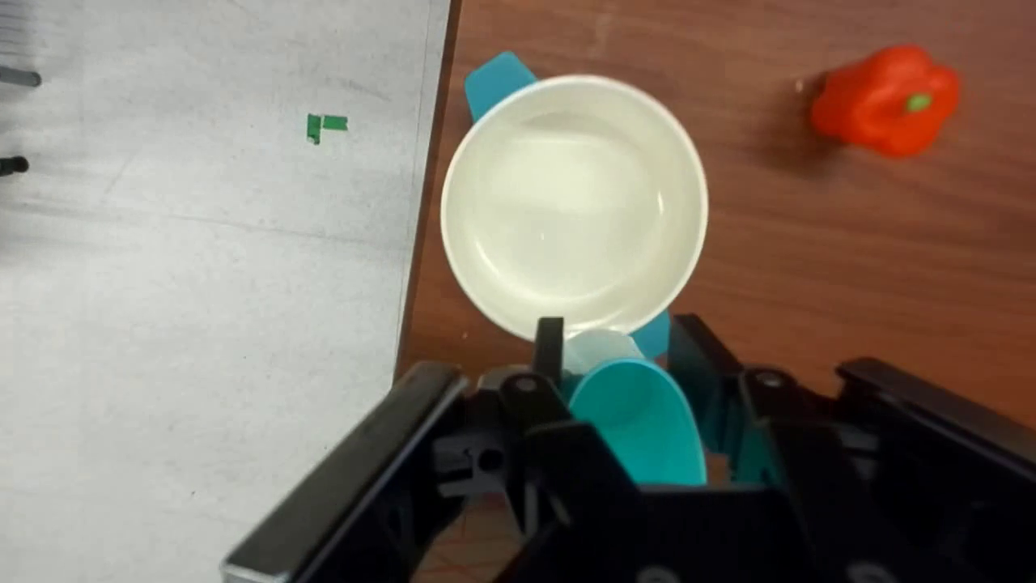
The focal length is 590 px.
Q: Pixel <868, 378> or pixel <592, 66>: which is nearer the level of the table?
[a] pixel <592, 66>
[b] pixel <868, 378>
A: a
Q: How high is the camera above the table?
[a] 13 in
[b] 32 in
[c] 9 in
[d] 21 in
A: a
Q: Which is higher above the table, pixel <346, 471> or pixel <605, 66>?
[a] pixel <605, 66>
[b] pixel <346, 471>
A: b
